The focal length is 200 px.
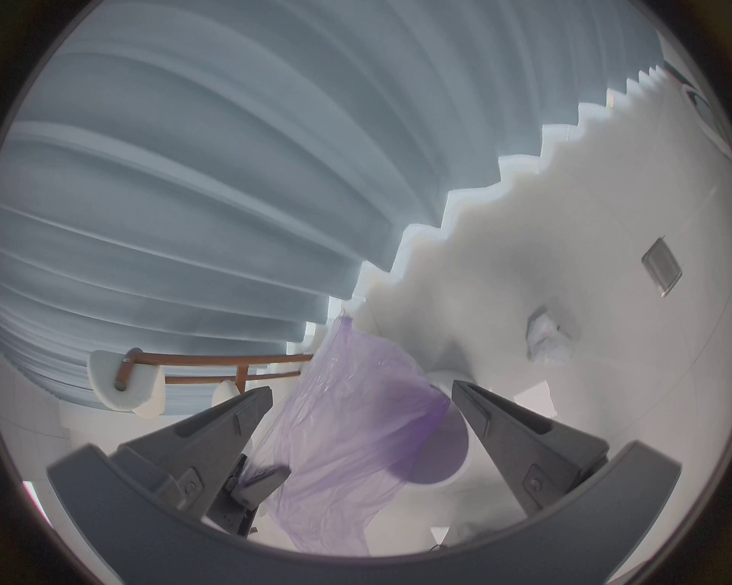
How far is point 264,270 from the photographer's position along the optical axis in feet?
1.55

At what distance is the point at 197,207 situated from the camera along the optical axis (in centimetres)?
30.7

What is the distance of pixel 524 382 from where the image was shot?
1.216ft

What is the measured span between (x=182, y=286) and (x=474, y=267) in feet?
2.58

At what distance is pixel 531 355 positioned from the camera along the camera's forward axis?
360 mm

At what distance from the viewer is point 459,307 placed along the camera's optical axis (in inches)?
20.14

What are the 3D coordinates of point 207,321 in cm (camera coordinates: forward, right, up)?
(59.3, -56.6, -10.3)

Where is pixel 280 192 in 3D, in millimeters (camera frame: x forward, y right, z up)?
(332, -159, 187)

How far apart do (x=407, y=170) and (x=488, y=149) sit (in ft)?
0.69

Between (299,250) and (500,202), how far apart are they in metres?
0.58

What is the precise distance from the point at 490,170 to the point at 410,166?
0.24 m

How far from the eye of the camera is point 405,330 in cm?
61.4

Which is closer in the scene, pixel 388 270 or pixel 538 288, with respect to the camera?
pixel 538 288

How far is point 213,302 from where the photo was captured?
483 millimetres

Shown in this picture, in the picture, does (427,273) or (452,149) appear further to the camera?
(427,273)

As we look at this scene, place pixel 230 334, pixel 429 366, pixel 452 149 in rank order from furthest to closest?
pixel 230 334
pixel 429 366
pixel 452 149

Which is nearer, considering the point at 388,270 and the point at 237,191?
the point at 237,191

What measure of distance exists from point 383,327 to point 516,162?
67.4cm

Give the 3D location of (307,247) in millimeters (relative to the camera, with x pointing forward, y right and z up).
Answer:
(537, -164, 127)

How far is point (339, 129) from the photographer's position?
266 millimetres

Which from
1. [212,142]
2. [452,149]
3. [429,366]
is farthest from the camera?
[429,366]

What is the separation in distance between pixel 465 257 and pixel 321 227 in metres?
0.39

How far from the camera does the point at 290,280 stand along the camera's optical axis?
53.8 centimetres
